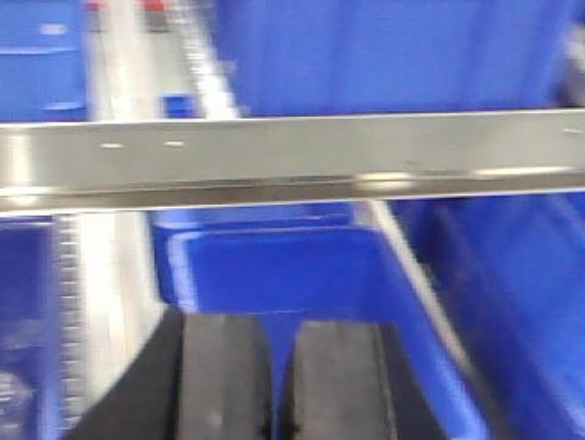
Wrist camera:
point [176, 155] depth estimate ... 802 mm
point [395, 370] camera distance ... 108 mm
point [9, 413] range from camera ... 1039 mm
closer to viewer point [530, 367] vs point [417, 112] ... Point [417, 112]
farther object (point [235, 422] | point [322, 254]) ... Point [322, 254]
